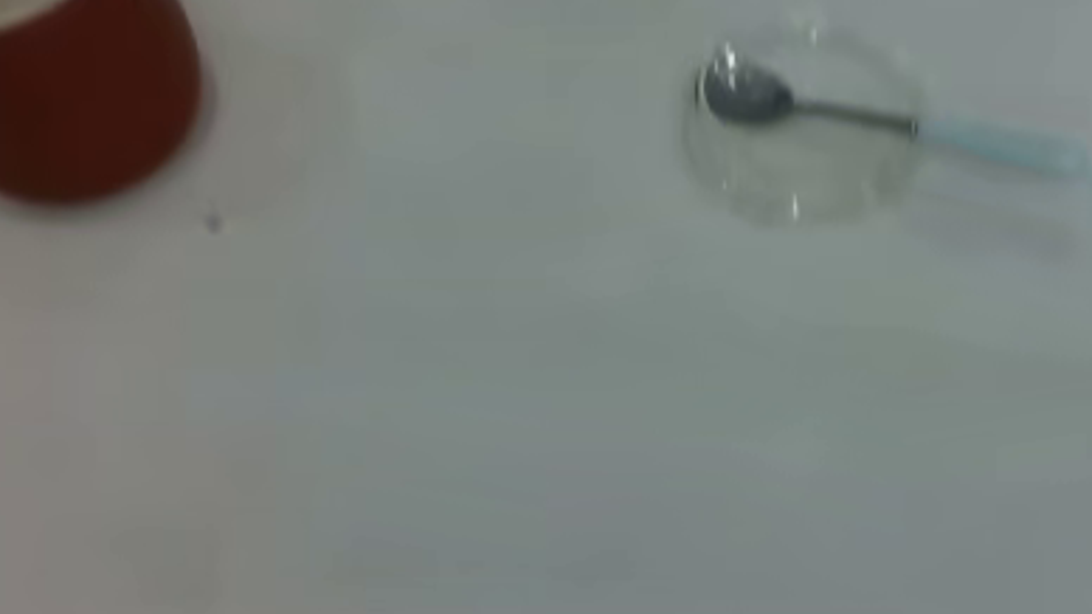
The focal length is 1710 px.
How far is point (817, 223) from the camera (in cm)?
57.8
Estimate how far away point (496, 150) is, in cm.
59.9
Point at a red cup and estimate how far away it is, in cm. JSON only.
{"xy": [35, 35], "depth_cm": 53.3}
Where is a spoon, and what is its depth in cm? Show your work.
Location: (747, 97)
Edge pixels: (700, 77), (1089, 180)
Apparent span = √((1089 - 700)² + (180 - 77)²) = 402 px
Physical span ≈ 14.1 cm
Depth = focal length · physical span / apparent span = 1710 · 14.1 / 402 = 60.0 cm
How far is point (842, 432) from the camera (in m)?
0.537
